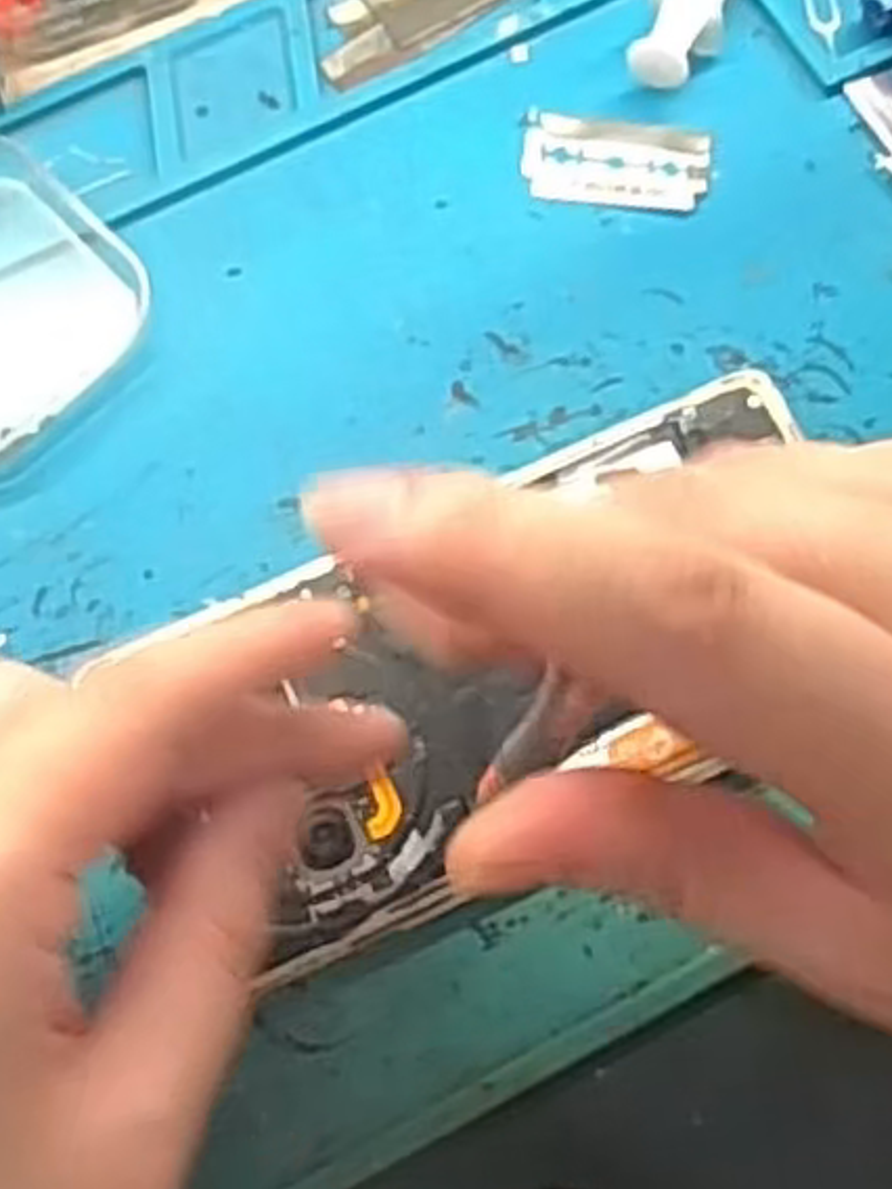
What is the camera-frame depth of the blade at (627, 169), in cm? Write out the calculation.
Opposite edges: (521, 153), (711, 176)
True span across the line of sight: about 4.5 cm
Apparent span = sqrt((711 - 521)^2 + (176 - 153)^2) = 191 px
Focal length: about 1410 px
Depth = focal length * true span / apparent span = 1410 * 4.5 / 191 = 33.2 cm
